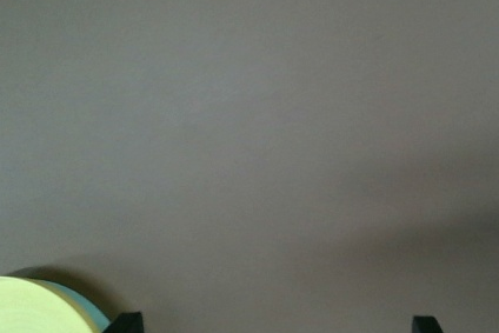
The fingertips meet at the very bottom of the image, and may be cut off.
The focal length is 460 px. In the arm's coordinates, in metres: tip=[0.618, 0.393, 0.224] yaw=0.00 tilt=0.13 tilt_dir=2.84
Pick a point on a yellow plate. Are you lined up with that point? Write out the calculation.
Yellow plate: at (2, 328)
Spot straight below the gripper: (333, 209)
Gap right in the picture ≈ -0.301 m
Gap up in the picture ≈ -0.108 m
Picture right, in the arm's axes = (cos(yaw), sin(yaw)) = (cos(0.00), sin(0.00)) = (1.000, 0.000)
Picture up, in the arm's axes = (-sin(yaw), cos(yaw)) = (0.000, 1.000)
Move = gap right × picture right + gap up × picture up = -0.301 × (1.000, 0.000) + (-0.108) × (0.000, 1.000) = (-0.301, -0.108) m
Target = tip + move = (0.618, 0.393) + (-0.301, -0.108) = (0.317, 0.285) m
Distance to move = √((-0.301)² + (-0.108)²) = 0.320 m
Lined up (within 0.02 m)? 0.320 ≥ 0.02, so no
